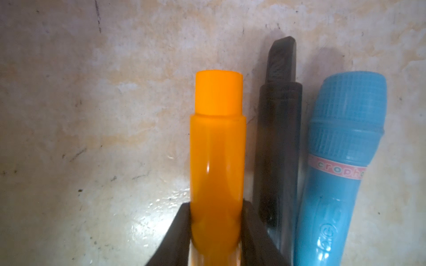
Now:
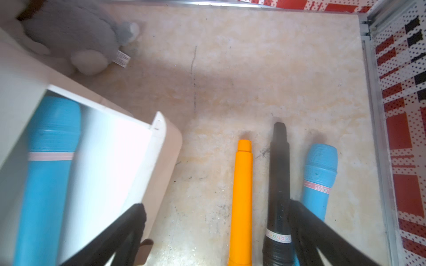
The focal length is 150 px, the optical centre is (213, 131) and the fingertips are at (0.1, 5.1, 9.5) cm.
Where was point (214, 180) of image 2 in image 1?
[165, 177]
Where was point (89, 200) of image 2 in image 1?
out of view
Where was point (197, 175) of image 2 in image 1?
[127, 172]
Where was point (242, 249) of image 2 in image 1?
out of view
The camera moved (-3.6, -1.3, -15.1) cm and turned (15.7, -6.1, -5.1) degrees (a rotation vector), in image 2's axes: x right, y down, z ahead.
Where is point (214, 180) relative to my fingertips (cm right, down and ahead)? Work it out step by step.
In image 1: (165, 177)
Lens distortion: small
Without the rotation = (165, 177) rotated by (-15.7, 6.1, 5.1) degrees = (171, 221)
Shift in x = 171 - 214 = -43 px
Pixels from centre = 171 - 213 = -42 px
Depth = (focal length * move right - pixels from centre * move ahead) / shift = (150 * (-3.6) - (-42) * (-15.1)) / (-43) = (-540 - 634.2) / (-43) = -1174.2 / (-43) = 27.3 cm
Right of the camera ≈ 0.1 cm
Down from the camera ≈ 8.4 cm
From the fingertips = (right, down, depth) - fingertips = (0.1, 8.4, 27.3) - (0.1, 5.1, 9.5) = (0.0, 3.3, 17.8) cm
Between the fingers? no
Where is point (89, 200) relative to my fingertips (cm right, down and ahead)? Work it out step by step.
In image 1: out of view, so can't triangulate
Estimated depth ≈ 18.8 cm
Right of the camera ≈ -15.7 cm
Down from the camera ≈ 8.1 cm
From the fingertips = (right, down, depth) - fingertips = (-15.7, 8.1, 18.8) - (0.1, 5.1, 9.5) = (-15.8, 3.0, 9.3) cm
Between the fingers? no
